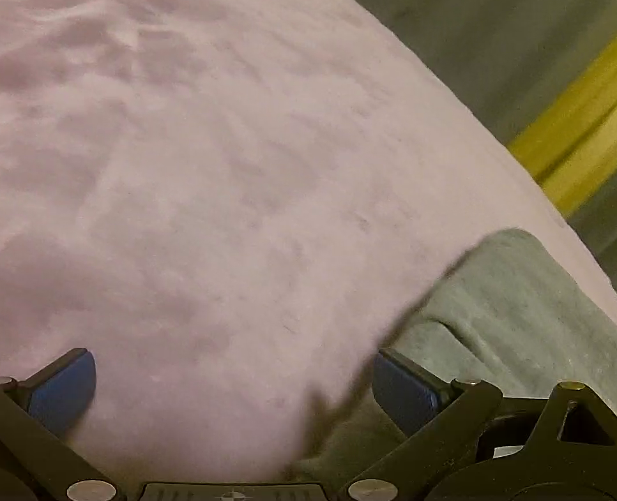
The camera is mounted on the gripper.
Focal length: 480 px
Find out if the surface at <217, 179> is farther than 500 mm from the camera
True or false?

false

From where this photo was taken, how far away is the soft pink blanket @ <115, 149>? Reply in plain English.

198 mm from the camera.

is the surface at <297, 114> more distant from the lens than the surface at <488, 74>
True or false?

false

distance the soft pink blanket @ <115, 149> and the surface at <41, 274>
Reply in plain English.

Approximately 74 mm.

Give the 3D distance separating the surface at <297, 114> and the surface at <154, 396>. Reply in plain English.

Approximately 197 mm.

